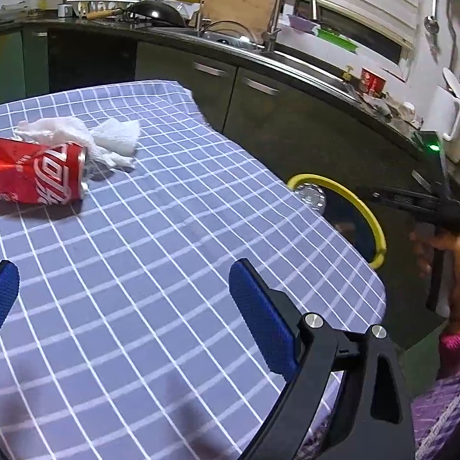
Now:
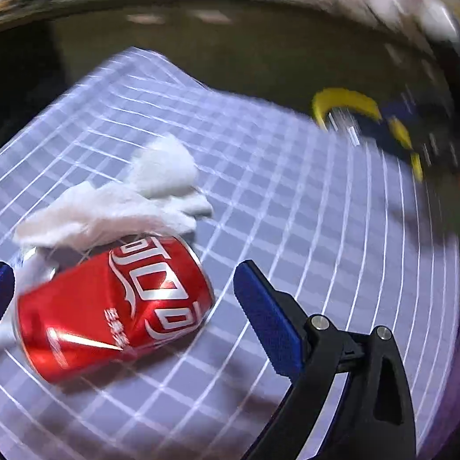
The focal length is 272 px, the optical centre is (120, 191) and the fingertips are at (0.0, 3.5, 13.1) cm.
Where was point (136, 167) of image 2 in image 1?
[102, 124]
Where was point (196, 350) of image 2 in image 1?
[61, 223]
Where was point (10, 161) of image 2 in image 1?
[45, 103]
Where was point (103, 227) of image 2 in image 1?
[60, 137]
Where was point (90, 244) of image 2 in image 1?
[48, 143]
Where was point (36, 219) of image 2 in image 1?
[31, 124]
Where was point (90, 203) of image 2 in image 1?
[61, 122]
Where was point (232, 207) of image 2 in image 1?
[149, 174]
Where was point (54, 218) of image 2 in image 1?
[40, 123]
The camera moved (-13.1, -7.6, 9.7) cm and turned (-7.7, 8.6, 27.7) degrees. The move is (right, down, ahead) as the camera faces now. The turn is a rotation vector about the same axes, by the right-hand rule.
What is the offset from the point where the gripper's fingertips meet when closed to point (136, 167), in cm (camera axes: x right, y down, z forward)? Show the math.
Match in image 1: (102, 124)
Lens distortion: small
Corrected for the turn = (102, 124) rotated by (7.7, -8.6, -27.7) degrees = (20, 110)
Disparity in x = 20 - 136 = -116 px
Pixels from centre = 20 - 120 = -100 px
Depth = (focal length * move right - pixels from centre * move ahead) / disparity = (272 * (-13.1) - (-100) * 9.7) / (-116) = (-3563.2 - (-970)) / (-116) = -2593.2 / (-116) = 22.4 cm
Right of the camera = (x - centre x) * depth / focal length = (136 - 120) * 22.4 / 272 = 1.3 cm
Down from the camera = (y - centre y) * depth / focal length = (167 - 191) * 22.4 / 272 = -2.0 cm
Offset = (right, down, depth) - fingertips = (1.3, -2.0, 22.4) - (0.0, 3.5, 13.1) = (1.3, -5.5, 9.3) cm
Between the fingers? no
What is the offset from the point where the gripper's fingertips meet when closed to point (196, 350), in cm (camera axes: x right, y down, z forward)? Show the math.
Match in image 1: (61, 223)
Lens distortion: too large to triangulate
Depth: about 15.3 cm
Right of the camera: about 5.0 cm
Down from the camera: about 10.5 cm
Offset = (right, down, depth) - fingertips = (5.0, 10.5, 15.3) - (0.0, 3.5, 13.1) = (5.0, 7.0, 2.2) cm
Between the fingers? no
